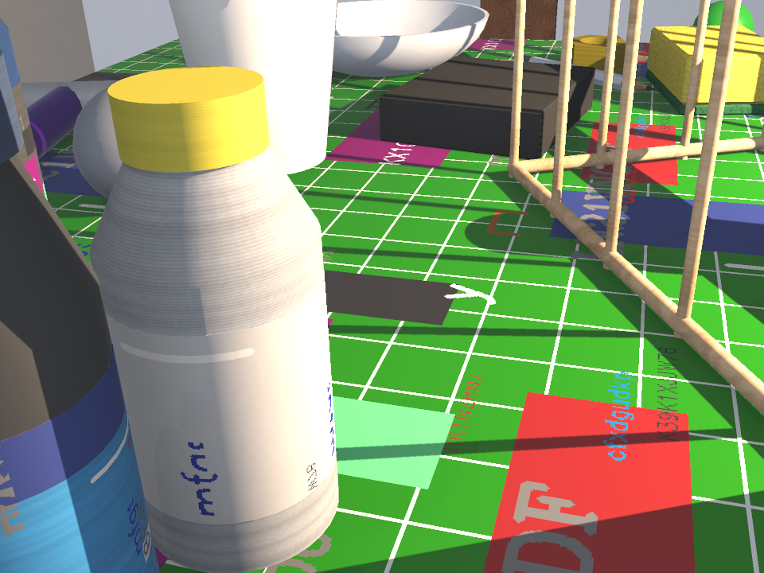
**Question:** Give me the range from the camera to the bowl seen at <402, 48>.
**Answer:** around 22.2in

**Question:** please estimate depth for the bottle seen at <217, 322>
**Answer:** around 6.4in

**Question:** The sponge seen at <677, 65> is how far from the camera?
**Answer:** around 20.0in

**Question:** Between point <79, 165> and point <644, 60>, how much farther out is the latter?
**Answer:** around 10.3in

